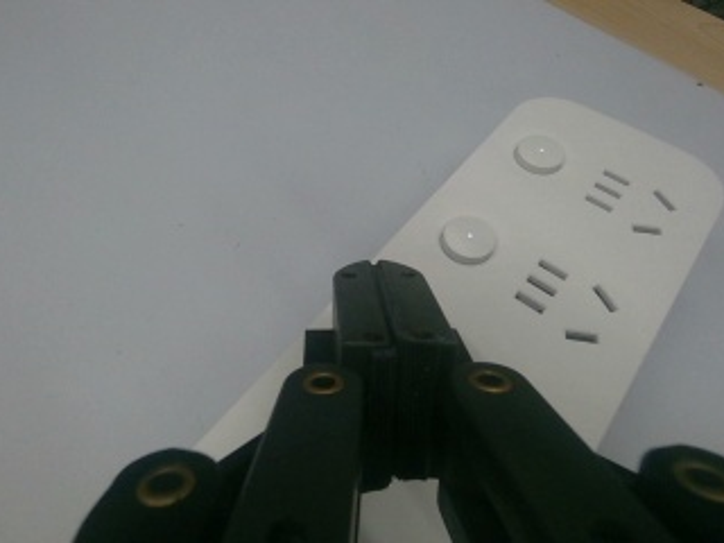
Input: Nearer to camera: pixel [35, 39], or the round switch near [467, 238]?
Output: The round switch near [467, 238].
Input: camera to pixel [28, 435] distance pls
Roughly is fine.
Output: 132 mm.
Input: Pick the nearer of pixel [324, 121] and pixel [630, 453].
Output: Pixel [630, 453].
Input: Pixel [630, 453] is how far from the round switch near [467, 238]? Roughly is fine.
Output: 76 mm.
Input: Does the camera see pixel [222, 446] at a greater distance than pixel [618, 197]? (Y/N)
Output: N.
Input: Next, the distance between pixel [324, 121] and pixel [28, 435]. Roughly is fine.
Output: 158 mm.
